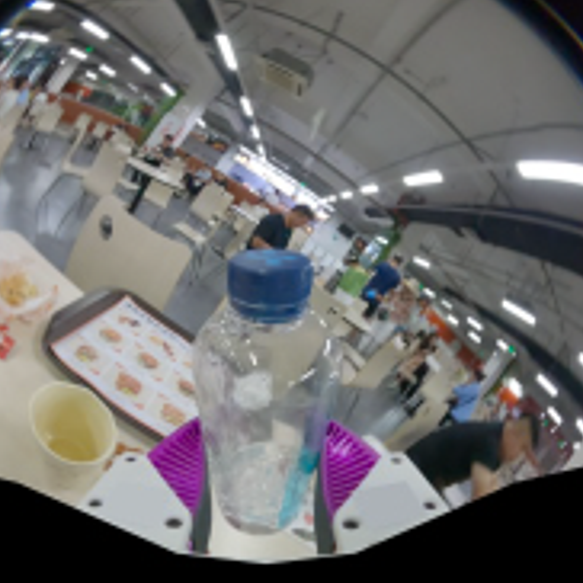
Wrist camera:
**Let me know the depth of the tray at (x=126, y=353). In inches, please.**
The camera is separated from the tray at (x=126, y=353) by 16.3 in.

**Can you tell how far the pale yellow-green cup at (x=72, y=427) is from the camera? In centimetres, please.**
The pale yellow-green cup at (x=72, y=427) is at a depth of 20.8 cm.

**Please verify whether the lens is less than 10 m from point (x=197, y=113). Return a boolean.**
True

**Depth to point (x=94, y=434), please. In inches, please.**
Point (x=94, y=434) lies at roughly 8.4 in from the camera.

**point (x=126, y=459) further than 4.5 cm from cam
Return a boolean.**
True

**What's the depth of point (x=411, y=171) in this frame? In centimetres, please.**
From where the picture was taken, point (x=411, y=171) is about 451.9 cm away.

